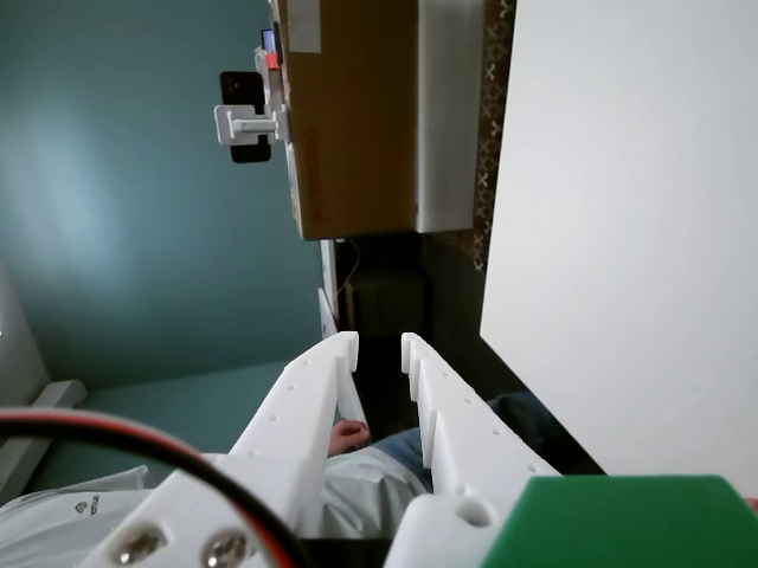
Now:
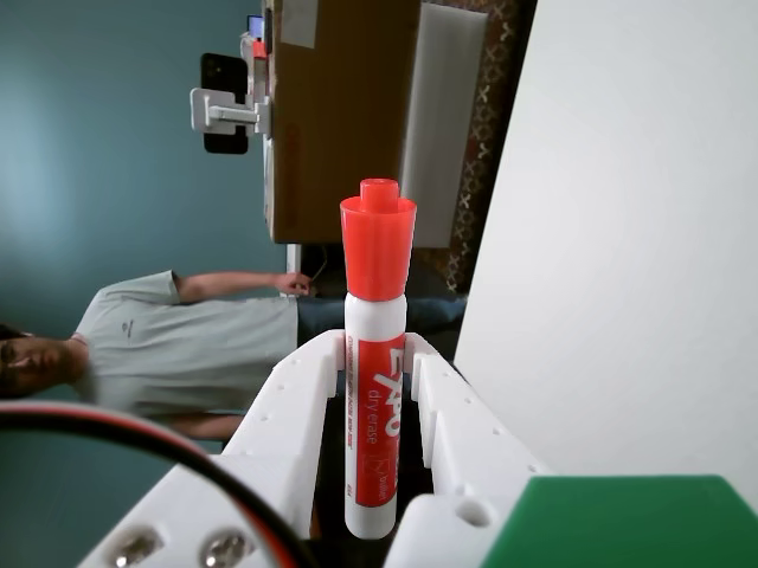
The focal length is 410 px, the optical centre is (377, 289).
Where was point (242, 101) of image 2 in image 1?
[261, 111]
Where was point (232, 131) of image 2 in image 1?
[255, 141]
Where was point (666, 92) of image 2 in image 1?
[640, 53]
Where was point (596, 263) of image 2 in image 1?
[596, 222]
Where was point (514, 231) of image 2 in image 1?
[522, 202]
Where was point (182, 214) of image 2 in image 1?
[219, 226]
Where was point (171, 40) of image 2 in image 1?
[191, 62]
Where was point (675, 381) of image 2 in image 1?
[675, 322]
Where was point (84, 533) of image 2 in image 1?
hidden
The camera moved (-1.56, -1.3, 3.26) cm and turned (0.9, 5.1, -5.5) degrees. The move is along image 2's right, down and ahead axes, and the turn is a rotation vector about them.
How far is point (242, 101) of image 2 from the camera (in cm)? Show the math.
Same point in image 1: (261, 111)
Lens distortion: small
Without the rotation = (261, 111) rotated by (-0.9, -5.1, 5.5) degrees = (239, 102)
Shift in x = 239 - 242 = -3 px, too small to triangulate
Depth ≈ 67.8 cm
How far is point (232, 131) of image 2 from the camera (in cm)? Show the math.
Same point in image 1: (255, 141)
Lens distortion: small
Without the rotation = (255, 141) rotated by (-0.9, -5.1, 5.5) degrees = (230, 131)
Shift in x = 230 - 232 = -2 px, too small to triangulate
Depth ≈ 67.2 cm
